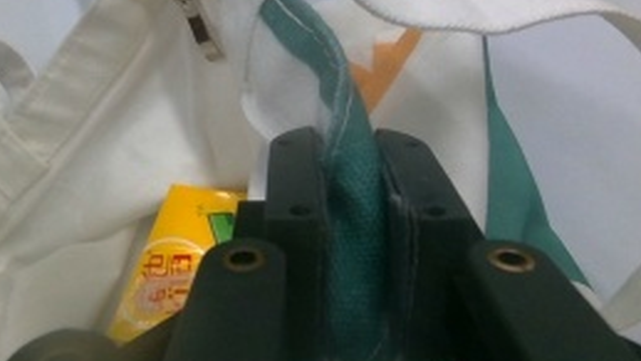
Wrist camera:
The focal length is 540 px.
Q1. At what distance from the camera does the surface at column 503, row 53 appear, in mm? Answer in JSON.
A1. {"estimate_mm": 311}

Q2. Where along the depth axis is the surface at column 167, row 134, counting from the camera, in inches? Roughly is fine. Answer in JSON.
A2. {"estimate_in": 9}

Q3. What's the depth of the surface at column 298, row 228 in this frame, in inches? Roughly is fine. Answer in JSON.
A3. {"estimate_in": 3}

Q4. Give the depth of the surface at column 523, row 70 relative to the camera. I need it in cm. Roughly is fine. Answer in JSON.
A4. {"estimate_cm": 30}

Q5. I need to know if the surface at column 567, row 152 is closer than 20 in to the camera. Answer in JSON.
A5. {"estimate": true}

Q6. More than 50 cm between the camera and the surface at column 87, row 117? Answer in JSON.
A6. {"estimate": false}

